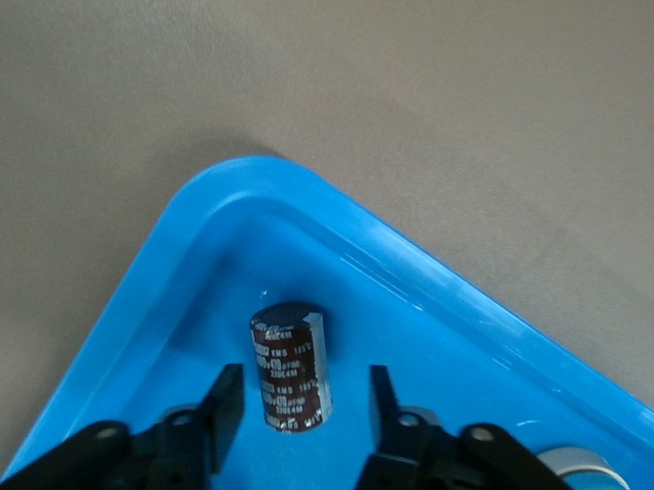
Give the depth of point (520, 103) relative to the camera. Measure in inches. Roughly is fine.
roughly 6 inches
Give the depth of point (28, 378) relative to the camera. Measure in inches. Roughly is fine.
roughly 7 inches
Give the depth of point (578, 199) relative to the camera. Measure in inches. Roughly is fine.
roughly 7 inches
Give the depth of point (509, 331) relative to the camera. Measure in inches. Roughly is fine.
roughly 6 inches
Give the depth of point (13, 303) relative to the camera. Measure in inches. Roughly is fine.
roughly 7 inches
Give the depth of point (413, 412) relative to the camera. Measure in inches. Roughly is fine.
roughly 5 inches
